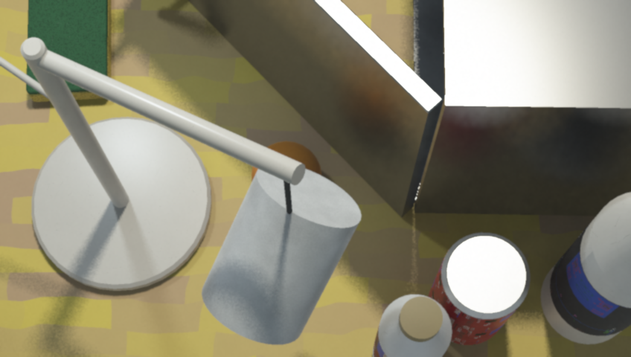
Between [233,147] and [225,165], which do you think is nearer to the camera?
[233,147]

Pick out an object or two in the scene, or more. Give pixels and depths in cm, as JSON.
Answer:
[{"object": "can", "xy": [481, 285], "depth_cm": 82.1}, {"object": "bottle", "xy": [413, 329], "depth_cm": 77.5}]

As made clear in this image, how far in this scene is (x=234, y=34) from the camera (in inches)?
38.51

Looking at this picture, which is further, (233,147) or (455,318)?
(455,318)

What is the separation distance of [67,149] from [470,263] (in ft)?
1.22

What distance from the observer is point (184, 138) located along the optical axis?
98.7 cm

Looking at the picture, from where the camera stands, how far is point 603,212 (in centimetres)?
76.8

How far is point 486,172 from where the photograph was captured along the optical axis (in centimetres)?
85.6

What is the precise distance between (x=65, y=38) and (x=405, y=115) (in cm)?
37.3

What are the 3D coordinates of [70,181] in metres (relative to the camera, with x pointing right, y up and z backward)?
(-0.211, -0.002, -0.961)

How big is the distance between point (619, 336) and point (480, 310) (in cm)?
18.1

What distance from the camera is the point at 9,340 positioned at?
93.2 centimetres

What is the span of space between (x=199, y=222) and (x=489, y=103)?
319 mm

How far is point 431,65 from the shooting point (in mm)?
1001

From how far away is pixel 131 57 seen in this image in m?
1.01

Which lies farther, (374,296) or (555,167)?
(374,296)

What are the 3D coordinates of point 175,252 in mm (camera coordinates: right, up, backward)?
(-118, -62, -941)

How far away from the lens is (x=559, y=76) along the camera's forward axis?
733 mm
